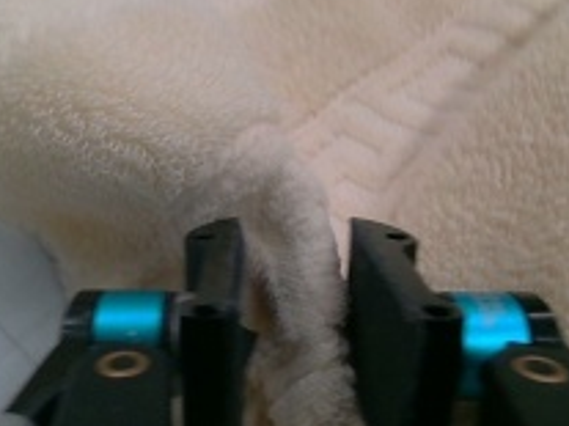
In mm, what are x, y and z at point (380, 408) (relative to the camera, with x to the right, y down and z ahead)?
(14, 28, 86)

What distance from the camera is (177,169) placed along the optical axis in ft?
0.32

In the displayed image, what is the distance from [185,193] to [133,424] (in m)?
0.05

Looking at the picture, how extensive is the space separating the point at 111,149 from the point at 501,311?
64 mm

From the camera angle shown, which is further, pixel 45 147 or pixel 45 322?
pixel 45 322

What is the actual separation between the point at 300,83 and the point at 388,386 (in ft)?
0.33

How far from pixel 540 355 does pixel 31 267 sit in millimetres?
93

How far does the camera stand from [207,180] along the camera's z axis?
10.1cm

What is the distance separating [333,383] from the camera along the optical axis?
0.10 metres

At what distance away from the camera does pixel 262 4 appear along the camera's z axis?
0.577ft

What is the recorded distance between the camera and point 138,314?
80 mm

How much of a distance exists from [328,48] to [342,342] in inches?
3.96

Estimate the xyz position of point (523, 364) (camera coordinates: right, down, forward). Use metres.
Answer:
(0.029, 0.018, 0.074)

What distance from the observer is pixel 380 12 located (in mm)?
186

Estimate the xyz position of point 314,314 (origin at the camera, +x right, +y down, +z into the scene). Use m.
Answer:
(0.005, 0.018, 0.103)

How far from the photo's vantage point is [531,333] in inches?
3.24

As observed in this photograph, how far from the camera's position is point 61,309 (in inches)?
4.51

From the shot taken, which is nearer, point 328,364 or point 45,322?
point 328,364

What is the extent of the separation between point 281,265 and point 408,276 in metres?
0.03

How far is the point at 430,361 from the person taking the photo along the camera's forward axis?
0.08 metres
